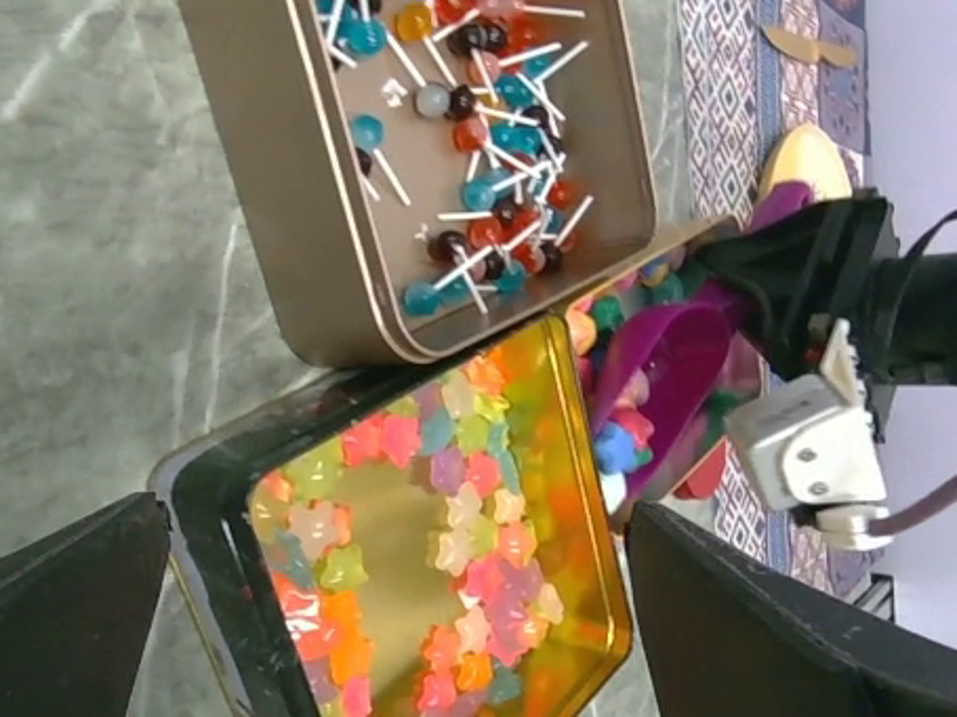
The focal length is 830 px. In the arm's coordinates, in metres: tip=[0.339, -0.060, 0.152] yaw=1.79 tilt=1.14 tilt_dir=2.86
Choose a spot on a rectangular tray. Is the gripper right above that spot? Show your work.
Rectangular tray: at (232, 549)
Spot straight below the gripper: (75, 488)
Offset right in the picture: about 0.030 m
Offset up in the picture: about -0.017 m
Picture right, in the arm's axes = (cos(yaw), sin(yaw)) = (cos(1.79), sin(1.79)) = (-0.217, 0.976)
Picture up, in the arm's axes = (-sin(yaw), cos(yaw)) = (-0.976, -0.217)
Move = offset right * picture right + offset up * picture up = 0.030 * (-0.217, 0.976) + (-0.017) * (-0.976, -0.217) = (0.010, 0.033) m
Goal = tip + move = (0.339, -0.060) + (0.010, 0.033) = (0.349, -0.027) m
Distance to move = sqrt(0.010^2 + 0.033^2) = 0.034 m
Lined up (within 0.02 m)? 0.034 >= 0.02, so no
